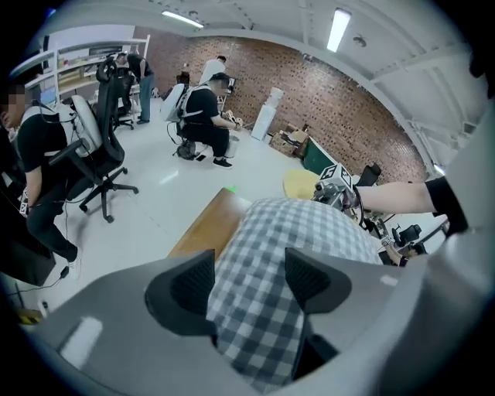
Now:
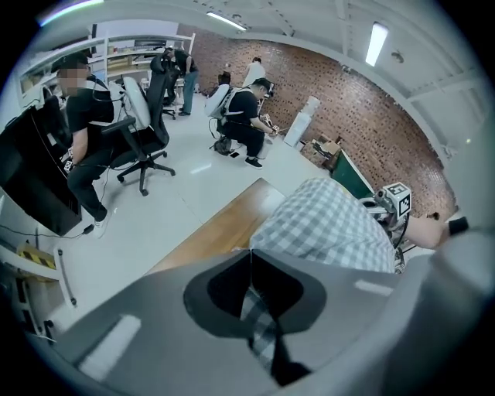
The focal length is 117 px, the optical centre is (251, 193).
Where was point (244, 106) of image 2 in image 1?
[203, 105]
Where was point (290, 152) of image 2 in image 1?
[259, 146]
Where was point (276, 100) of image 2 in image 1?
[239, 95]
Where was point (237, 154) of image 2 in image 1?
[204, 156]
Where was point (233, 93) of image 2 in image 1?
[189, 93]
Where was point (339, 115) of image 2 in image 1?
[303, 103]
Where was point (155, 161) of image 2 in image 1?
[115, 181]
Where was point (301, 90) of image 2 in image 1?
[263, 83]
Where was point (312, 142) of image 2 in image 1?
[280, 133]
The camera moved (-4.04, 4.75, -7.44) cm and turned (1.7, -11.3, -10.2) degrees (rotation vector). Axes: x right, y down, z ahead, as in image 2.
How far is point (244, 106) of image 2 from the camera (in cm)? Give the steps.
Same point in image 1: (203, 105)
Lens distortion: too large to triangulate
Depth by eye ≈ 100.0 cm
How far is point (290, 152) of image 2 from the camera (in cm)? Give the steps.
Same point in image 1: (259, 146)
Lens distortion: small
Without the rotation = (259, 146) rotated by (-1.7, 11.3, 10.2) degrees = (291, 152)
Disparity in x = 291 − 290 = 1 px, too small to triangulate
Depth by eye ≈ 239.7 cm
